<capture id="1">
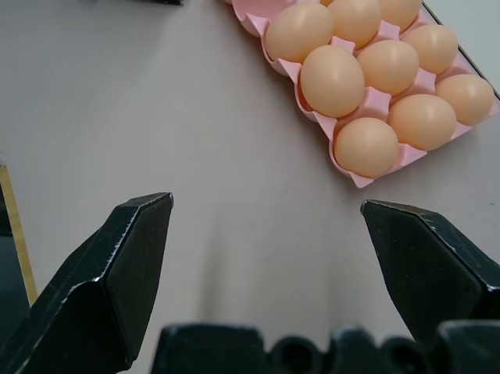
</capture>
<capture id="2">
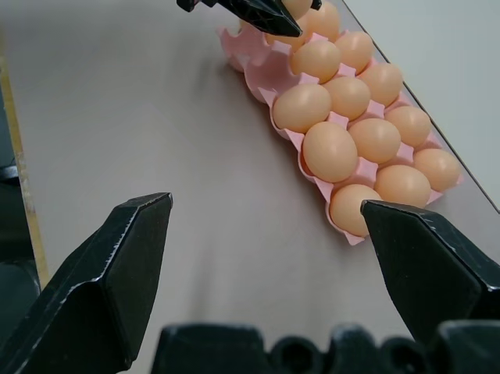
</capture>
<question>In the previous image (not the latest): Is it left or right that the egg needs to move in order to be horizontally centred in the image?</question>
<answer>left</answer>
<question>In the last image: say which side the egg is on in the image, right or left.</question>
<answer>right</answer>
